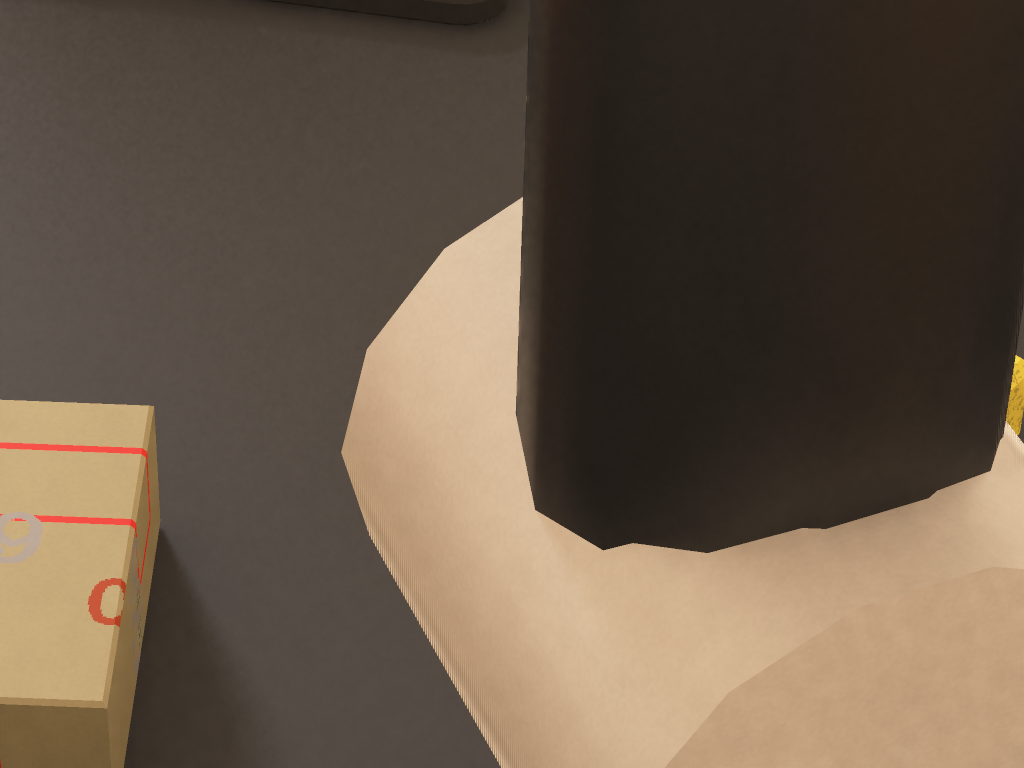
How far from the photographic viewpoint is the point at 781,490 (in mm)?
420

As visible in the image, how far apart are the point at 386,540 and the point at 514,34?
0.31 meters

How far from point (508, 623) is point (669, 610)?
0.094 feet

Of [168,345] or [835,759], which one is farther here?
[168,345]

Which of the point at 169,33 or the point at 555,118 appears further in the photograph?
the point at 169,33

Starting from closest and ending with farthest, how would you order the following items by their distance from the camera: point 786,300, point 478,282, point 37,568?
point 786,300 < point 478,282 < point 37,568

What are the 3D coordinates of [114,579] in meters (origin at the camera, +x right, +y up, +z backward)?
(-0.065, -0.032, -0.610)

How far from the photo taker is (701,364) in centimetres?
40.9

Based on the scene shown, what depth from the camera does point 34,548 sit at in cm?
61.5

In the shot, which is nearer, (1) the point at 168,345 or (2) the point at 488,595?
(2) the point at 488,595

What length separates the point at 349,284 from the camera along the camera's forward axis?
713 mm

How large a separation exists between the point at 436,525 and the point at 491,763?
0.17 m

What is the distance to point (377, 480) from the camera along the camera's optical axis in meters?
0.48

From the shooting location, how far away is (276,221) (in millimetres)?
726

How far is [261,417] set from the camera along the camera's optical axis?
68.4 cm

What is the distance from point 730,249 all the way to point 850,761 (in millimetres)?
70

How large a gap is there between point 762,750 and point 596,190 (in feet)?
0.23

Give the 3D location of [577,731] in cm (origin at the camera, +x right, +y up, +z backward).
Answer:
(0.8, -4.1, -43.2)

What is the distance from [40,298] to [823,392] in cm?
32.3

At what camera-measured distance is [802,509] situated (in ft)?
1.38

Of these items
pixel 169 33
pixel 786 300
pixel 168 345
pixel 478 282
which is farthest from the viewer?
pixel 169 33

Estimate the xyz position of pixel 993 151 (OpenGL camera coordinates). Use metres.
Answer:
(0.052, 0.025, -0.397)

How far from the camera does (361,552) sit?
65.8 centimetres
